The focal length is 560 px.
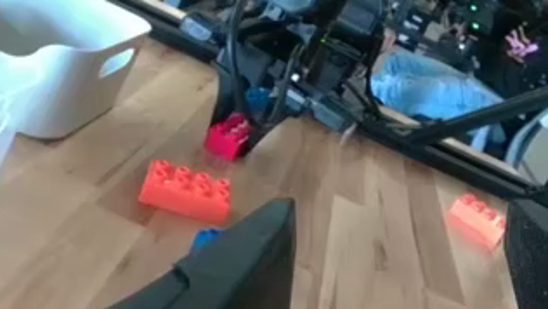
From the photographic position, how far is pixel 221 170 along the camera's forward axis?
1.696 feet

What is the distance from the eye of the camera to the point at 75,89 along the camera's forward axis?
1.442 ft

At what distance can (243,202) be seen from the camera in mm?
486

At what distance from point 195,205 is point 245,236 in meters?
0.352

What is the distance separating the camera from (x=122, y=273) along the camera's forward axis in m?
0.360

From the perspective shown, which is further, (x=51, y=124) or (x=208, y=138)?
(x=208, y=138)

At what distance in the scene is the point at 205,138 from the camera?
0.563 meters

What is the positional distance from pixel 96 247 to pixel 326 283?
6.46 inches

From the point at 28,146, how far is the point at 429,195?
0.425m

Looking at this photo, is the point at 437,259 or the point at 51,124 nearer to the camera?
the point at 51,124

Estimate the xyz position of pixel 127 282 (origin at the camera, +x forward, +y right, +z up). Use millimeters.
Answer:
(356, -86, -76)

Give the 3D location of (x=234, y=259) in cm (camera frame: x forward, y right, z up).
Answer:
(8.0, -0.5, -1.4)

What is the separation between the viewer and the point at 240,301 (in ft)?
0.228

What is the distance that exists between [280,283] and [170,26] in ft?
2.350

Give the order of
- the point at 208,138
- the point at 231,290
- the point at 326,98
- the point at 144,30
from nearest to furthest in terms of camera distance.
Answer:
the point at 231,290, the point at 144,30, the point at 208,138, the point at 326,98

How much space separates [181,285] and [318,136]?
2.021 feet

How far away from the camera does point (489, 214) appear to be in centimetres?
62.4

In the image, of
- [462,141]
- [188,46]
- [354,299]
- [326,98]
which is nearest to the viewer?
[354,299]

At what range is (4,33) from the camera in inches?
22.24

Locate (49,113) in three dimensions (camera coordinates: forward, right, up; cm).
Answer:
(44.0, -16.2, 3.1)

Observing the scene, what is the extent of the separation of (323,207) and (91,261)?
0.759 feet

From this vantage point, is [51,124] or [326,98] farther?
[326,98]

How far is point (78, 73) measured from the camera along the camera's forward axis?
431 mm
